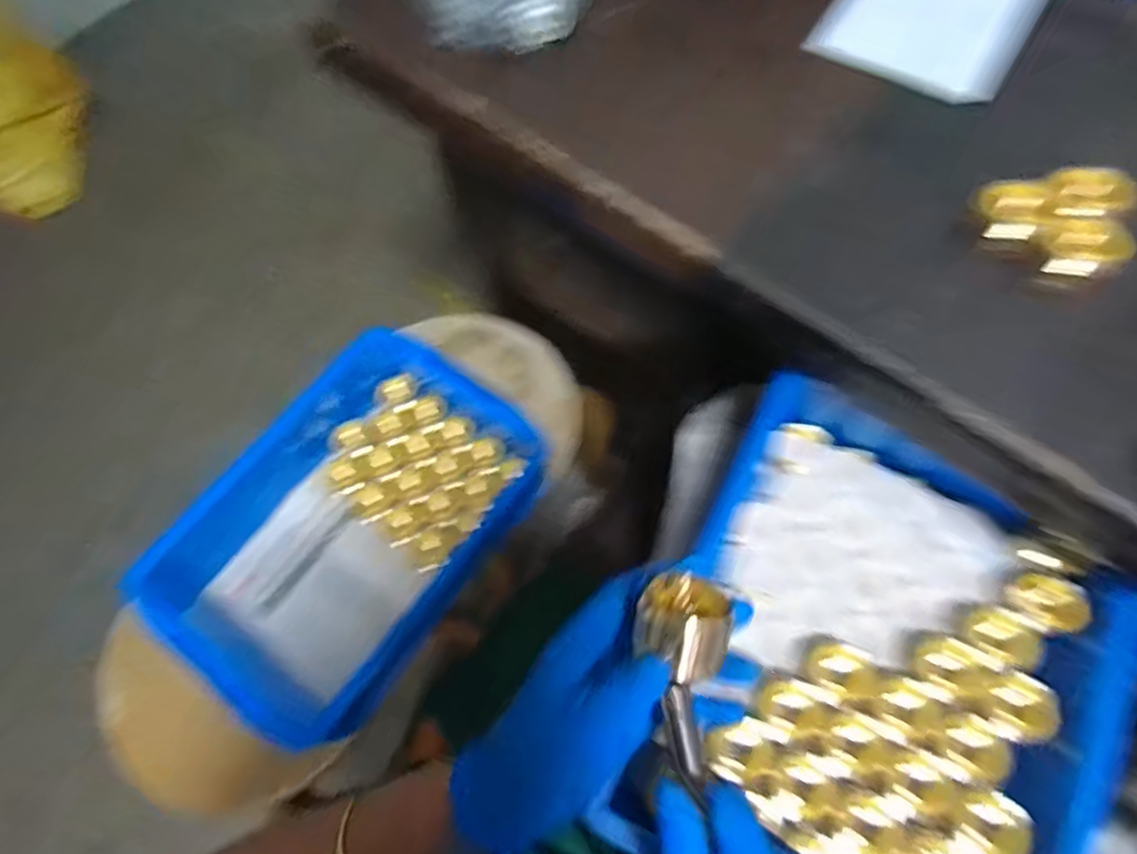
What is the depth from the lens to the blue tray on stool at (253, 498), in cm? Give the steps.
Edge pixels: (496, 393), (212, 686)
Actual size parallel to the image plane ≈ 41.1 cm
Size in the image = √((496 - 212)² + (686 - 393)²) = 408 px
Focal length ≈ 640 px
Depth = focal length × actual size / size in the image = 640 × 41.1 / 408 = 64.5 cm
